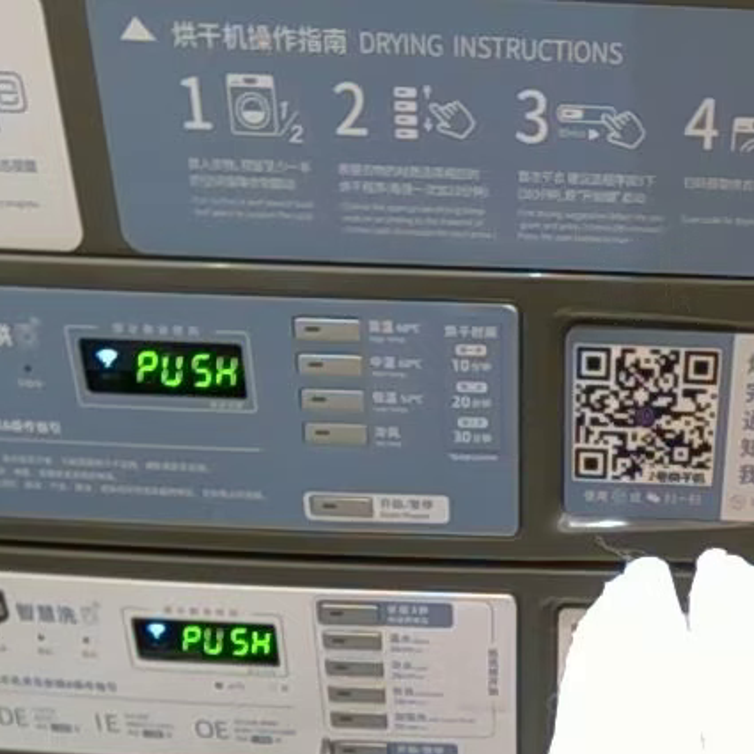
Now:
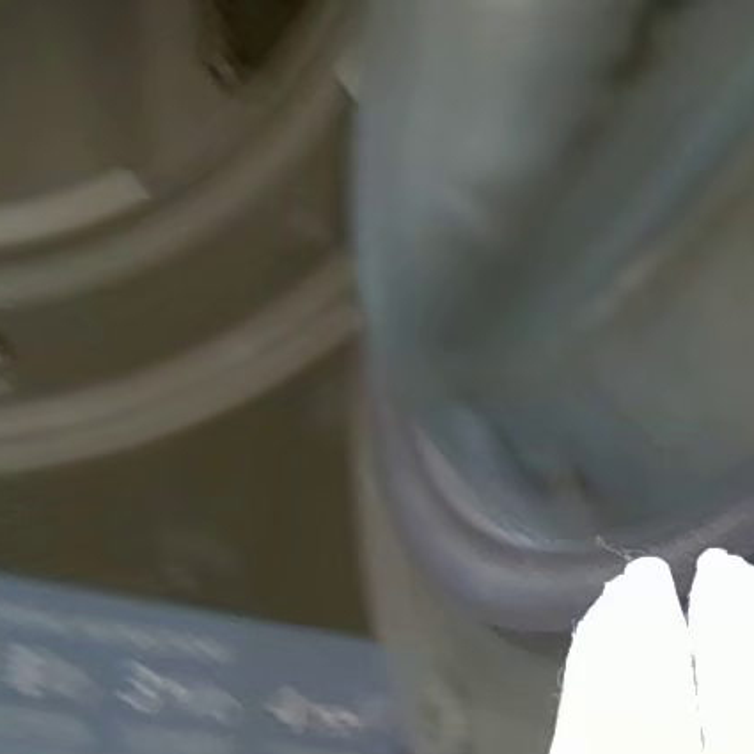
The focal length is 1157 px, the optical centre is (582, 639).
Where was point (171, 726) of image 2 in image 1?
[570, 165]
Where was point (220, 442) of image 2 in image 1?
out of view
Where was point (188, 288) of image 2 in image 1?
out of view
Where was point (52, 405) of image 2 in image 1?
out of view
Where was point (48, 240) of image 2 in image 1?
out of view
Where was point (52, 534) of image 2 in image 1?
out of view
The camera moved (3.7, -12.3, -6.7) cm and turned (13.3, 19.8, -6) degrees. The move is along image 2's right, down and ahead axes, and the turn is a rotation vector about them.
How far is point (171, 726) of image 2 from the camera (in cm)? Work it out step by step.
Match in image 1: (570, 165)
Lens distortion: small
With the camera's turn undone = (570, 165) rotated by (-13.3, -19.8, 6) degrees = (203, 421)
Shift in y = 421 − 726 = -305 px
Pixels from centre = 421 − 639 = -218 px
Depth = (focal length × move down − pixels from centre × move ahead) ÷ shift = (1157 × (-12.3) − (-218) × (-6.7)) ÷ (-305) = (-14231.1 − 1460.6) ÷ (-305) = -15691.7 ÷ (-305) = 51.4 cm
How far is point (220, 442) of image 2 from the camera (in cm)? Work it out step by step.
Match in image 1: out of view, so can't triangulate
Estimated depth ≈ 47.8 cm
